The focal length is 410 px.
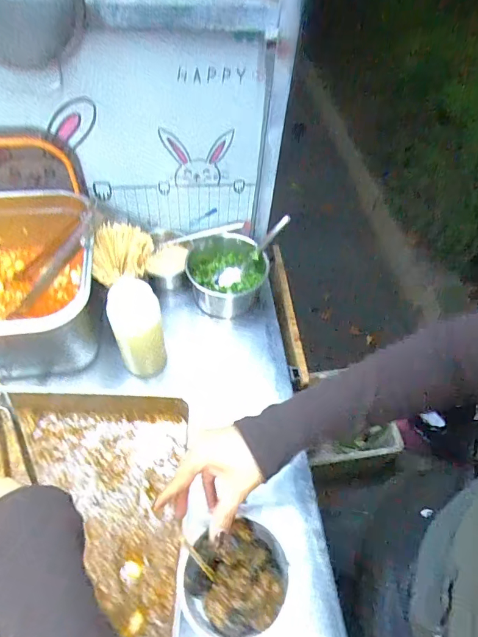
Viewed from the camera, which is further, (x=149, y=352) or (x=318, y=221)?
(x=318, y=221)

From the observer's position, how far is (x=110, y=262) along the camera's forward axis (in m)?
0.590

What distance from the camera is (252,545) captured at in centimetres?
44.8

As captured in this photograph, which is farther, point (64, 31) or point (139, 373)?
point (139, 373)

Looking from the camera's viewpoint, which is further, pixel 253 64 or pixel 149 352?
pixel 149 352

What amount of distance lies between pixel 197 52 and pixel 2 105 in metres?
0.249

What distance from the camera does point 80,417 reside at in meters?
0.574

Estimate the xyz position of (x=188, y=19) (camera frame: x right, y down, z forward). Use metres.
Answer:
(-0.055, -0.321, 0.444)

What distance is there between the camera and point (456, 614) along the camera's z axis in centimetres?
27.6

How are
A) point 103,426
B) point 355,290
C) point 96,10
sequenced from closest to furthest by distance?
point 96,10 < point 103,426 < point 355,290

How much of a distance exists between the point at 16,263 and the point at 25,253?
0.027 m

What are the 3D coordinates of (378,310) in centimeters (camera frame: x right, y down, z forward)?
(27.6, -1.5, 82.0)

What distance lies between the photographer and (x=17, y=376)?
602mm

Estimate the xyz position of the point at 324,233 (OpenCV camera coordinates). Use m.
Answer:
(0.153, -0.153, 0.744)

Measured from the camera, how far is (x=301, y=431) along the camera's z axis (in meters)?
0.421

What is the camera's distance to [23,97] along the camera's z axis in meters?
0.504

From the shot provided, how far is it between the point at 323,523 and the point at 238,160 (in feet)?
1.730

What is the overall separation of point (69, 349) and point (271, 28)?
0.480m

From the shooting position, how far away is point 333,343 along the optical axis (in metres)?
0.885

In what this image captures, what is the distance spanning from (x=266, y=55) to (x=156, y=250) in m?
0.340

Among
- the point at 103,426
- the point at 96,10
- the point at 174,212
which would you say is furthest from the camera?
the point at 174,212

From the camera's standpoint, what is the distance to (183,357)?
824 millimetres

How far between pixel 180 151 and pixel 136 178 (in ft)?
0.273
